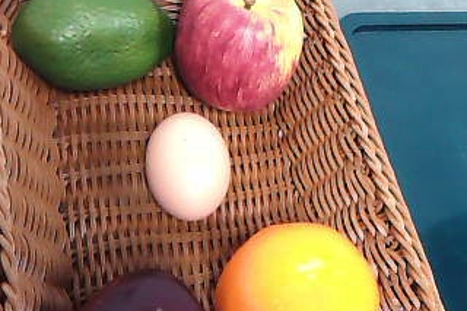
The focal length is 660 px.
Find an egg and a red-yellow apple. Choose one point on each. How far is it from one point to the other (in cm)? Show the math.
Egg: pixel (188, 152), depth ≈ 33.7 cm
Red-yellow apple: pixel (240, 28), depth ≈ 34.7 cm
Offset across the image ≈ 7.0 cm
Depth offset = 34.7 − 33.7 = 1.0 cm
Total distance = √(offset across the image² + depth offset²) = √(7.0² + 1.0²) = 7.1 cm
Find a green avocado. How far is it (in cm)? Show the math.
Position in the image: (91, 32)
Opposite edges: (13, 43), (171, 23)
Size in the image = √((171 − 13)² + (43 − 23)²) = 159 px
Real size ≈ 8.2 cm
Distance = focal length × real size / size in the image = 660 × 8.2 / 159 = 34.0 cm
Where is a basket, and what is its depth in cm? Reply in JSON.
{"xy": [67, 215], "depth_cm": 34.2}
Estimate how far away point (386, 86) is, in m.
0.461
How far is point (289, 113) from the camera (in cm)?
40.5
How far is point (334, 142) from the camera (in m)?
0.374
